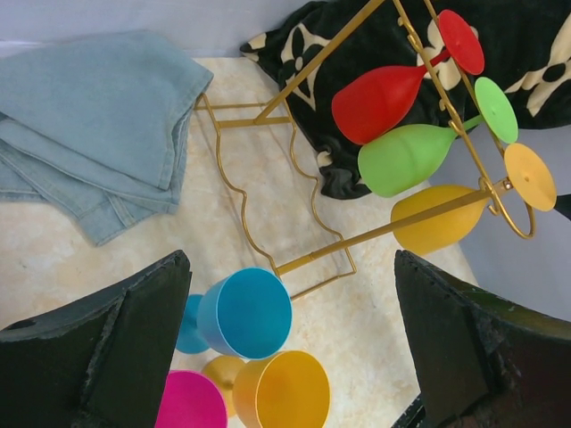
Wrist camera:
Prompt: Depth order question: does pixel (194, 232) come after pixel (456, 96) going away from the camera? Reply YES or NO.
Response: NO

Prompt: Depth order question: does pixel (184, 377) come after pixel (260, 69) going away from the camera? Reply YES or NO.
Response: NO

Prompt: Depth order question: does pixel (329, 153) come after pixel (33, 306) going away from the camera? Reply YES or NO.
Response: YES

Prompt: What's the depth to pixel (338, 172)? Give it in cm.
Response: ~66.4 cm

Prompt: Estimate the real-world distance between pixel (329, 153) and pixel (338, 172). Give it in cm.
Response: ~4.0 cm

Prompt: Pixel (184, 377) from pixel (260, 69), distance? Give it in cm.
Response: ~56.3 cm

